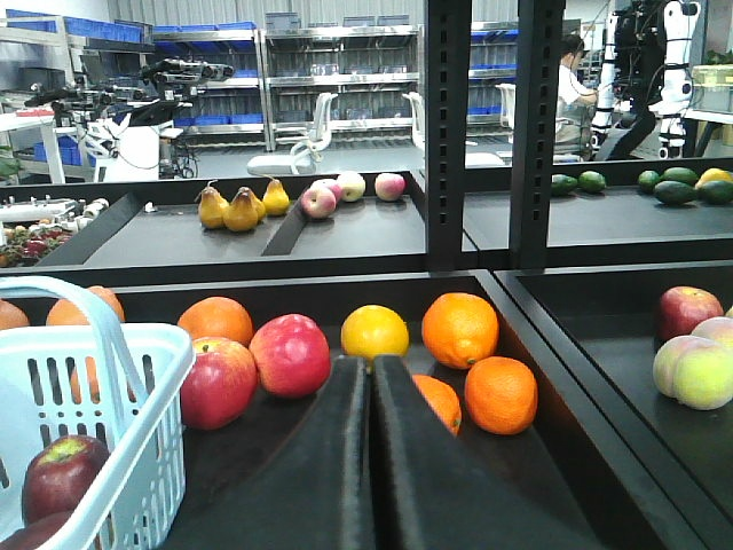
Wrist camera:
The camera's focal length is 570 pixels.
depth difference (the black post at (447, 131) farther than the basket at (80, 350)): 29 centimetres
